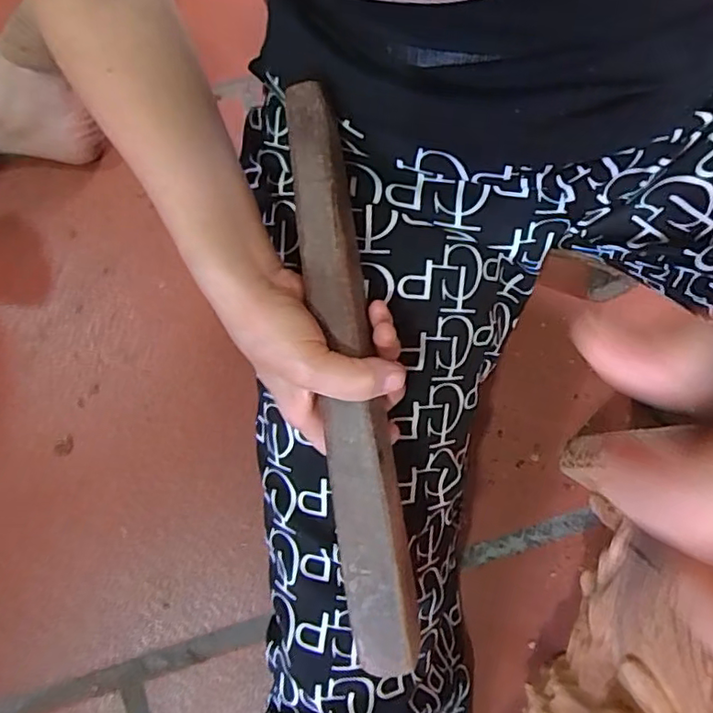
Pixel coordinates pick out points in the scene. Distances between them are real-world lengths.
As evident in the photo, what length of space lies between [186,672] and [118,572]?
0.347 feet

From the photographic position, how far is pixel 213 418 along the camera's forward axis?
566mm

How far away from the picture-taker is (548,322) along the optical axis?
562mm

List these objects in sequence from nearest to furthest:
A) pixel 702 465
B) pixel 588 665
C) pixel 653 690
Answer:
pixel 702 465, pixel 653 690, pixel 588 665

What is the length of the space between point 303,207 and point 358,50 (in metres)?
0.08

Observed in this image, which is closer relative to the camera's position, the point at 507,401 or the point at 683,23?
the point at 683,23

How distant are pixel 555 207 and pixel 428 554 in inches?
9.56

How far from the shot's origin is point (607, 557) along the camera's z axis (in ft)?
1.37

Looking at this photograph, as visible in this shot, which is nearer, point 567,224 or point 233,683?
point 567,224

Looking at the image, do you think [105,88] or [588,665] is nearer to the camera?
[105,88]

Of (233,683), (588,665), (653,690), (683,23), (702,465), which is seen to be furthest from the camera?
(233,683)

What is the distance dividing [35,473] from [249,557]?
8.37 inches

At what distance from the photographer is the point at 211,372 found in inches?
22.52

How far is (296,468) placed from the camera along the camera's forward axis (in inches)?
15.03

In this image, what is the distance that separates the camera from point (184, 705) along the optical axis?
0.51 metres

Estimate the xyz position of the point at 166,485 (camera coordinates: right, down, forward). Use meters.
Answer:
(-0.177, 0.121, 0.546)

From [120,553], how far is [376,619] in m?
0.31

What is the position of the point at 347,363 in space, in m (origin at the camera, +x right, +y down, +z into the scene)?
(-0.004, 0.004, 0.300)

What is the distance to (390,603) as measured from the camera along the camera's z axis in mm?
319

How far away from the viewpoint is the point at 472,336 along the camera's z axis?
0.39 m

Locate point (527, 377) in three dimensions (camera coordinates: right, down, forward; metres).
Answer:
(0.163, 0.020, 0.554)

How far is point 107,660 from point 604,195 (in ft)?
1.76

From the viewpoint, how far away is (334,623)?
1.222ft
